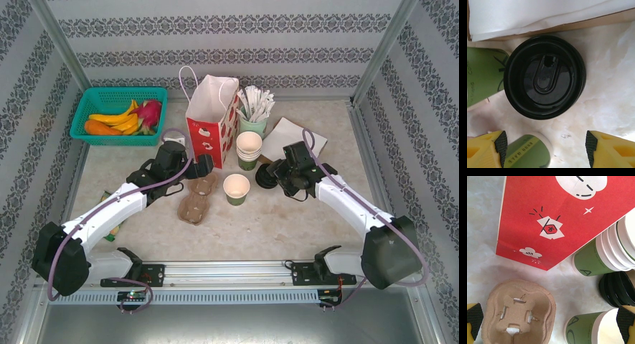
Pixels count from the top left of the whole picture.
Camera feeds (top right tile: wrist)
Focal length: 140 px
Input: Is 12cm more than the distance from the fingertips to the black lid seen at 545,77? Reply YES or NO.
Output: YES
